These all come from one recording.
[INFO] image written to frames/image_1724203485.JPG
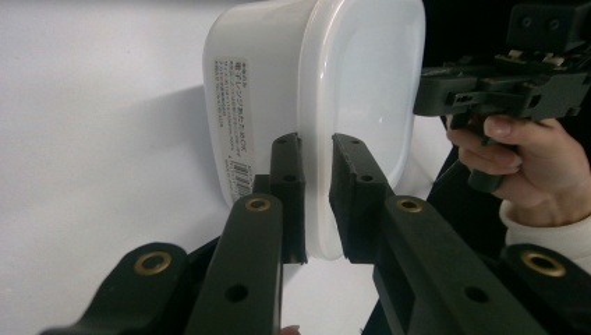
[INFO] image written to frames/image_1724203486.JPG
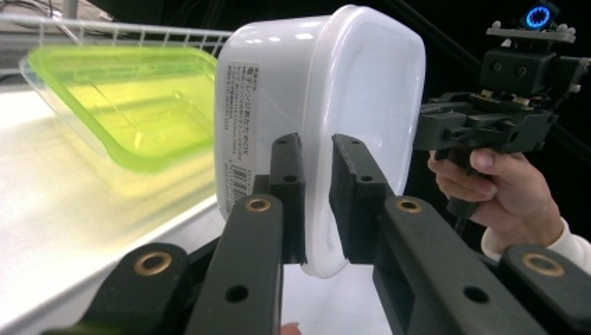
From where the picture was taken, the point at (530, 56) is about 21.2 centimeters away.
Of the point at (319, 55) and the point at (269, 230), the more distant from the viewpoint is the point at (319, 55).
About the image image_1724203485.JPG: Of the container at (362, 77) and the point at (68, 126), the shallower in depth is the point at (68, 126).
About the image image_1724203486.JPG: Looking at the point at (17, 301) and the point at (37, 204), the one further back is the point at (37, 204).
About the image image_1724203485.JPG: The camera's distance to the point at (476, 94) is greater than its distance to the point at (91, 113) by 5.5 centimeters.
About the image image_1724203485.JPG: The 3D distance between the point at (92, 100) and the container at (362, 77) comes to 12.3 centimeters.
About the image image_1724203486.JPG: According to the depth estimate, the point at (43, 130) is 20.4 centimeters from the camera.
